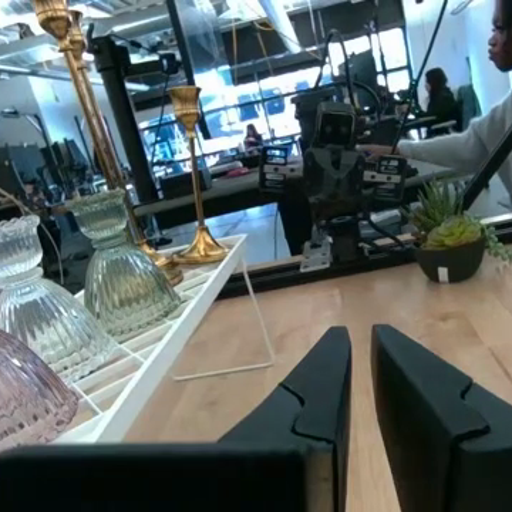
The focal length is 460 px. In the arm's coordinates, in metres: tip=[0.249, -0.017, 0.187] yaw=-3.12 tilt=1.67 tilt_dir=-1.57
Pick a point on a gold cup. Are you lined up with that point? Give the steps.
Gold cup: pixel (205, 251)
Where the gripper would land if lowered vertically: below the picture
Error right in the picture ≈ -0.121 m
Error up in the picture ≈ 0.323 m
Picture right, in the arm's axes = (cos(yaw), sin(yaw)) = (cos(-3.12), sin(-3.12)) = (-1.000, -0.022)
Picture up, in the arm's axes = (-sin(yaw), cos(yaw)) = (0.022, -1.000)
Move = error right × picture right + error up × picture up = -0.121 × (-1.000, -0.022) + 0.323 × (0.022, -1.000) = (0.128, -0.320) m
Goal = tip + move = (0.249, -0.017) + (0.128, -0.320) = (0.377, -0.337) m
Distance to move = √(0.128² + (-0.320)²) = 0.345 m
Lined up (within 0.02 m)? 0.345 ≥ 0.02, so no
